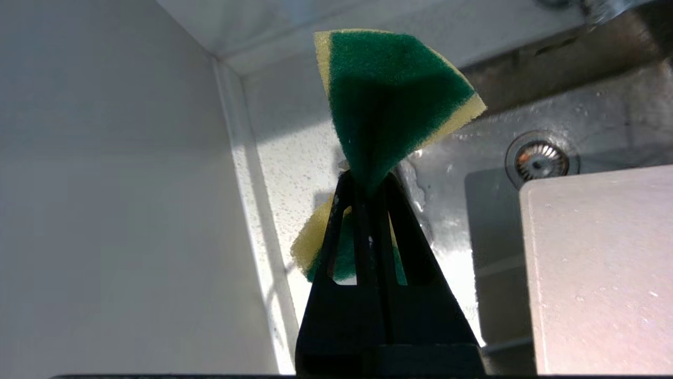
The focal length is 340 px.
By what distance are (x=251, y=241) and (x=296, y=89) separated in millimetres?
220

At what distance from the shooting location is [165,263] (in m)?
0.262

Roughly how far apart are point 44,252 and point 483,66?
1.642 ft

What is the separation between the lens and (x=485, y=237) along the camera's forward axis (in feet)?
1.943

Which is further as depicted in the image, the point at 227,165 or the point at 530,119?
the point at 530,119

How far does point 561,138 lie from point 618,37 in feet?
0.564

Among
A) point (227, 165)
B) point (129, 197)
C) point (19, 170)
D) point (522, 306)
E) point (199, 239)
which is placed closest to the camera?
point (19, 170)

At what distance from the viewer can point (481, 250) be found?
1.922 feet

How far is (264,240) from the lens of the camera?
1.338 feet

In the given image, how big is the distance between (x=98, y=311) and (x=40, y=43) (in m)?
0.170

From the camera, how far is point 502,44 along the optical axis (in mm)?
433

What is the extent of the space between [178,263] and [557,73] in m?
0.604

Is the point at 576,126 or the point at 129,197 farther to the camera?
the point at 576,126

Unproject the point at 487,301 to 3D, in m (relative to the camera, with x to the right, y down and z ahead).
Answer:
(0.247, 0.176, 0.559)

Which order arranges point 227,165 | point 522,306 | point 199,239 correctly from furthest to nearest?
point 522,306 → point 227,165 → point 199,239

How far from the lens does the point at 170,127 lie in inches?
12.71

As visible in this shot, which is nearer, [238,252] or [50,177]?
[50,177]

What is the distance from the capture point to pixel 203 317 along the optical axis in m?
0.286

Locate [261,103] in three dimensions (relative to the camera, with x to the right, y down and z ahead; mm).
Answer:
(-106, -128, 483)

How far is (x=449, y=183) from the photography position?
0.625 metres

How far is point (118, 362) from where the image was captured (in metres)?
0.200

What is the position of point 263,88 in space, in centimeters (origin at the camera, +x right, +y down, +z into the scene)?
(-10.5, -15.1, 48.7)

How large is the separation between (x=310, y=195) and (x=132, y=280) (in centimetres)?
24.7
